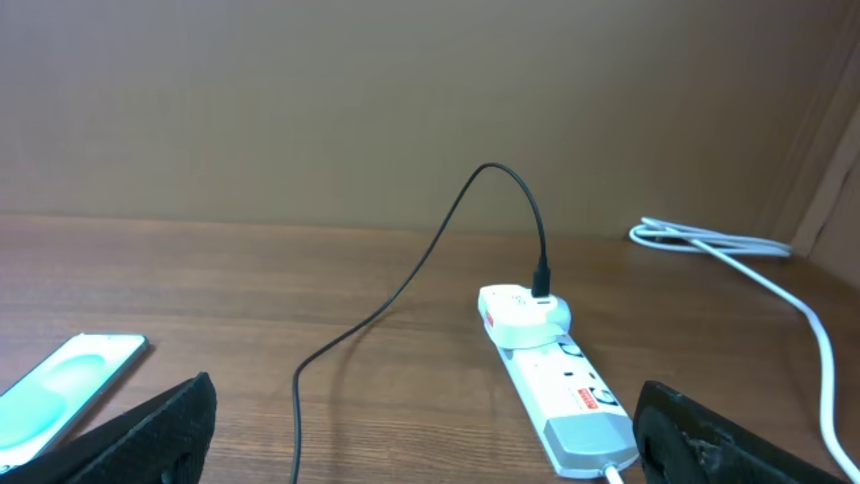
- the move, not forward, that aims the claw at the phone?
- left by 0.278 m / down by 0.167 m
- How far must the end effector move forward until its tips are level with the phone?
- about 0.164 m
